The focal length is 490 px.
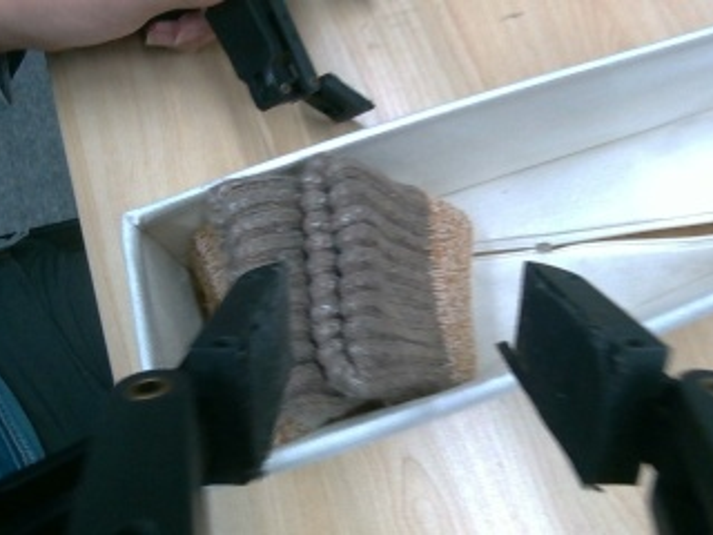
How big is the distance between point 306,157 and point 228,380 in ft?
0.400

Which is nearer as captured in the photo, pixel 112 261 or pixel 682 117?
pixel 112 261

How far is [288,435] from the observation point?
15.7 cm

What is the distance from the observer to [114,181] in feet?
0.912

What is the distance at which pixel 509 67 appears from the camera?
0.313 m

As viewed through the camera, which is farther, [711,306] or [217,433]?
[711,306]

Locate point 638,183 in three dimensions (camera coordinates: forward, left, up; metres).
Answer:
(0.282, -0.166, 0.049)

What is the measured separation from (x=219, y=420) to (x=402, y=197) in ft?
0.439

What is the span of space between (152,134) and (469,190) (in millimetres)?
188

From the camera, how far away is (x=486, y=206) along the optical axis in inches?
10.81

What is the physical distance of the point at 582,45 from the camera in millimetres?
318

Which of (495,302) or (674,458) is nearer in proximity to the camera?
(674,458)

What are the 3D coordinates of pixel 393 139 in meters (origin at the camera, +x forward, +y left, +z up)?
(0.193, -0.015, 0.051)

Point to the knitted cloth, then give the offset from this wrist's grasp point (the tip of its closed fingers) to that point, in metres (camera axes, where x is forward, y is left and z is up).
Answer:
(339, 277), offset (0.048, 0.016, 0.003)

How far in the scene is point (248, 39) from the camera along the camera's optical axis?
23.5cm

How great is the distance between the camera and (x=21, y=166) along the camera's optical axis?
0.908 m

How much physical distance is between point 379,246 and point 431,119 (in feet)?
0.188

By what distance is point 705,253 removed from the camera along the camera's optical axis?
0.264 meters
